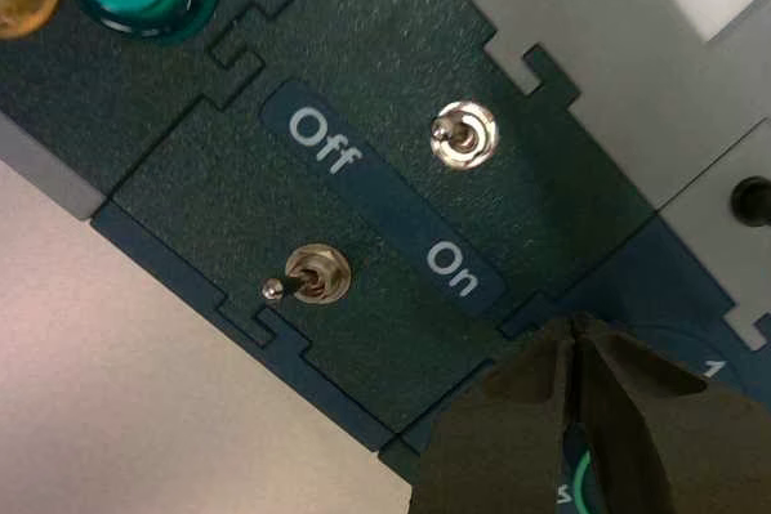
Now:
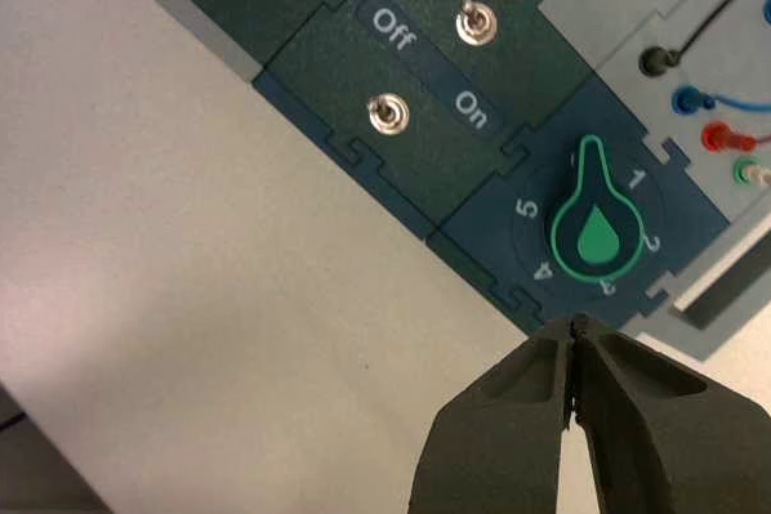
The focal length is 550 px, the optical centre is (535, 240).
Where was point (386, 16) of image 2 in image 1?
[310, 120]
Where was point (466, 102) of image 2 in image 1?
[443, 257]
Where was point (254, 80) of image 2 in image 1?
[93, 216]
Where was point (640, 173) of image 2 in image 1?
[716, 363]
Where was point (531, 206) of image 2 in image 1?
hidden
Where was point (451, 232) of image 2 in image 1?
[418, 442]
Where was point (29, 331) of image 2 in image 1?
out of view
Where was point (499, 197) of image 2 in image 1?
hidden
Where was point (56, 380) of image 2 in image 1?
out of view
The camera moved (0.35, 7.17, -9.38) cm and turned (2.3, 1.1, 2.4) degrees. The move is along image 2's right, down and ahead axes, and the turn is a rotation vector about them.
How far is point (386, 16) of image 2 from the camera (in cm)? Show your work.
Same point in image 1: (310, 120)
Lens distortion: small
With the camera's turn undone = (310, 120) rotated by (-2.3, -1.1, -2.4) degrees = (295, 152)
Disparity in y = 152 − 16 = 136 px
Pixels from centre = 152 − 240 = -88 px
Depth = (focal length × move down − pixels from centre × move ahead) / disparity = (550 × 7.17 − (-88) × (-9.38)) / 136 = (3943.5 − 825.44) / 136 = 3118.06 / 136 = 22.9 cm
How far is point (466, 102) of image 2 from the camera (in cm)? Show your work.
Same point in image 1: (443, 257)
Lens distortion: small
With the camera's turn undone = (443, 257) rotated by (-2.3, -1.1, -2.4) degrees = (433, 283)
Disparity in y = 283 − 102 = 181 px
Pixels from centre = 283 − 240 = 43 px
Depth = (focal length × move down − pixels from centre × move ahead) / disparity = (550 × 7.17 − 43 × (-9.38)) / 181 = (3943.5 − (-403.34)) / 181 = 4346.84 / 181 = 24.0 cm
